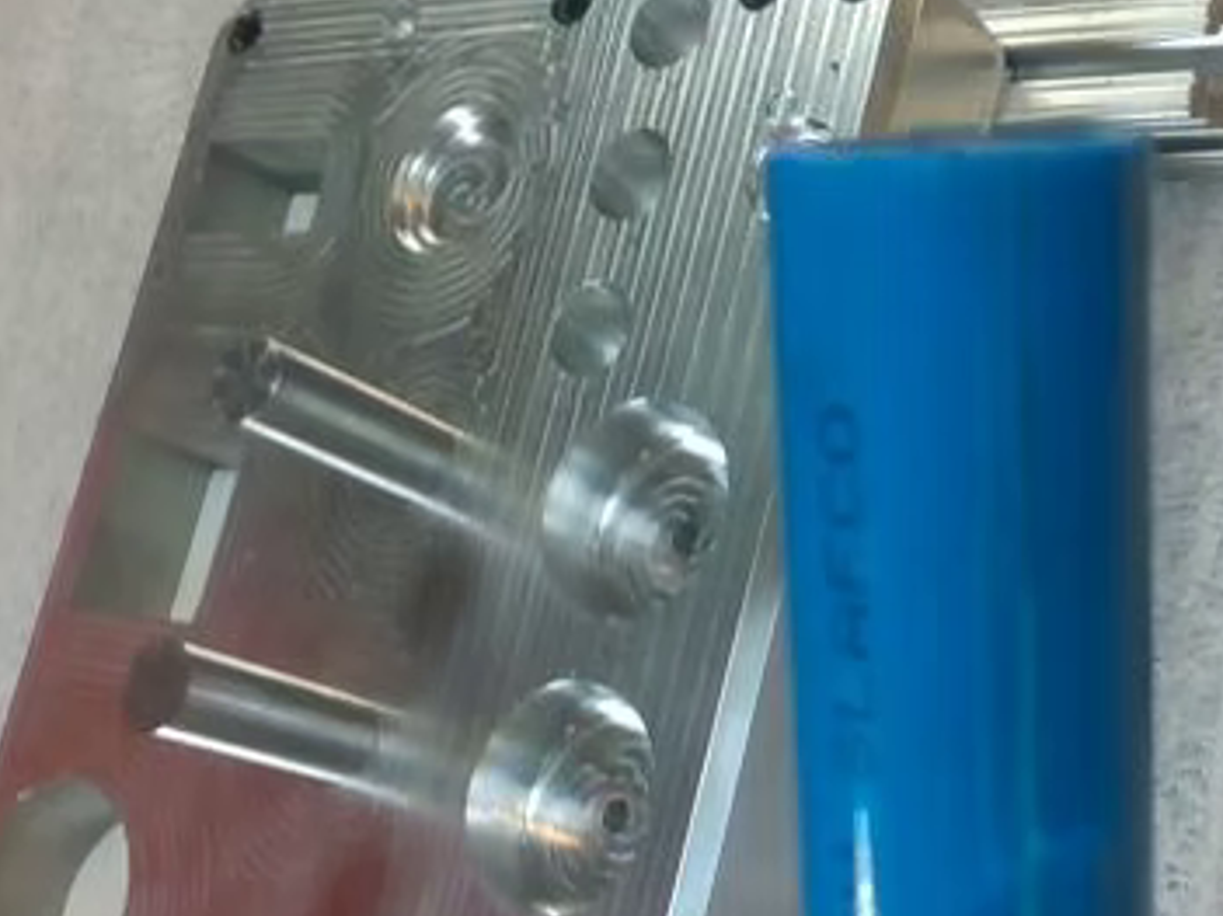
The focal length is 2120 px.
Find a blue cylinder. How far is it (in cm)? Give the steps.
Position in the image: (959, 280)
Edges: (800, 764), (1148, 762)
Size in the image = sqrt((1148 - 800)**2 + (764 - 762)**2) = 348 px
Physical size ~ 1.3 cm
Distance = focal length * physical size / size in the image = 2120 * 1.3 / 348 = 7.9 cm
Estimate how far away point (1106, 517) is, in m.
0.077
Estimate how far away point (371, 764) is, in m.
0.372
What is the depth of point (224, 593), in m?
0.406
